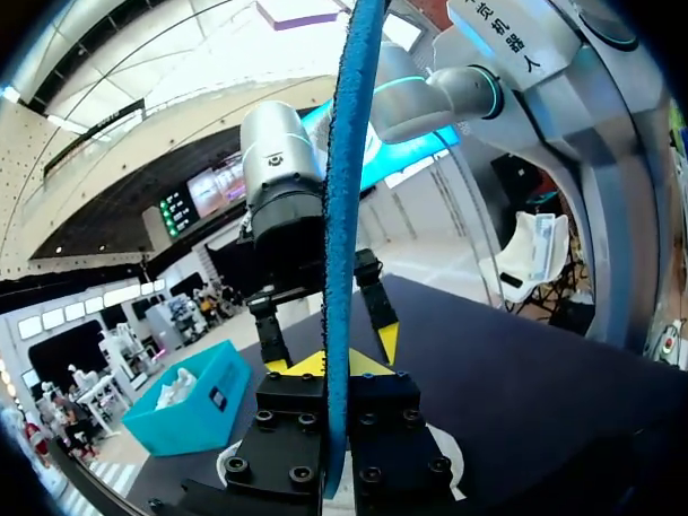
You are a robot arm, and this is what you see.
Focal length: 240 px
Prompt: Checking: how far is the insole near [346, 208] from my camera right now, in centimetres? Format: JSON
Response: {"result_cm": 5.7}

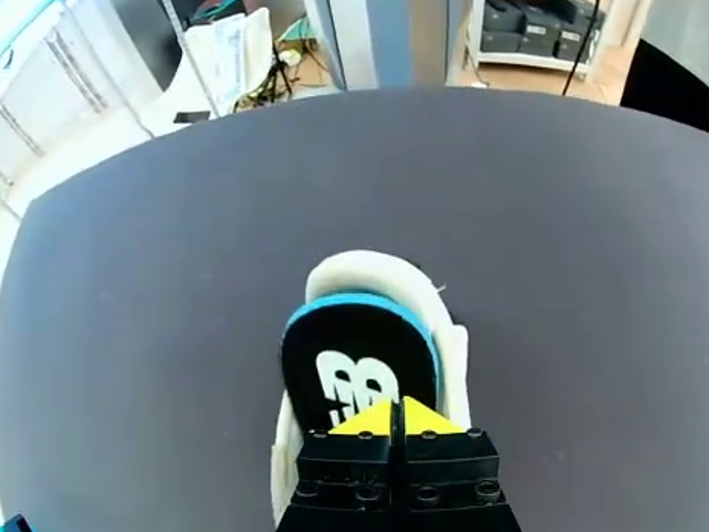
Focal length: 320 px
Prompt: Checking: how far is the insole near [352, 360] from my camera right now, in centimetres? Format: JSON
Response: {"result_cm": 10.9}

